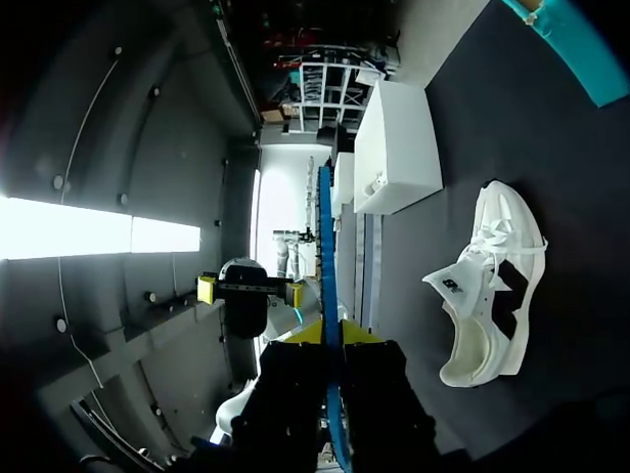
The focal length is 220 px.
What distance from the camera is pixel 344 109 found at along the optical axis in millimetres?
3865

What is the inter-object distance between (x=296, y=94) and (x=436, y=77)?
11.895ft

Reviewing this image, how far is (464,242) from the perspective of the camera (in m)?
0.34

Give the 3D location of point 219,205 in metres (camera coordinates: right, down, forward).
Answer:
(-2.296, -0.747, 4.754)

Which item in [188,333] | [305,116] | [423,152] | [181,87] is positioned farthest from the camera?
[305,116]

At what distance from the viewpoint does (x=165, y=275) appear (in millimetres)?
2756

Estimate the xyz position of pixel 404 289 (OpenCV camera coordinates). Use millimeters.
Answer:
(285, 169, 631)

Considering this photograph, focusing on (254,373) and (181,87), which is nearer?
(181,87)

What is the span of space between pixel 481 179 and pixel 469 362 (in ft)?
0.98

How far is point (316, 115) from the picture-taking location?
4.40 metres

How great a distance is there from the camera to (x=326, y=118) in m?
4.58

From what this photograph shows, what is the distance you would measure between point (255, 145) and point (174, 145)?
2461 millimetres

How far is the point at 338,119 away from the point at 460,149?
4.60 metres

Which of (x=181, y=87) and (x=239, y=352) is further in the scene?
(x=239, y=352)

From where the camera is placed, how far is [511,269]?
0.17 m

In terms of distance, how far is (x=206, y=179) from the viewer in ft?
13.17

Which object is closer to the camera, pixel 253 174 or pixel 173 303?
pixel 173 303

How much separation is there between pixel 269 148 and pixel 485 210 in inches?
214.72

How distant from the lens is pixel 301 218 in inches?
193.92

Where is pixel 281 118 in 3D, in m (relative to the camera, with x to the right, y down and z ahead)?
(-0.814, -2.720, 4.398)

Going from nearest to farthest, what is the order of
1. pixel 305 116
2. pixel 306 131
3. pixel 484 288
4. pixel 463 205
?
pixel 484 288, pixel 463 205, pixel 305 116, pixel 306 131

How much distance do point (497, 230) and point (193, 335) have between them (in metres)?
4.58

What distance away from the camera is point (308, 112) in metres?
4.25
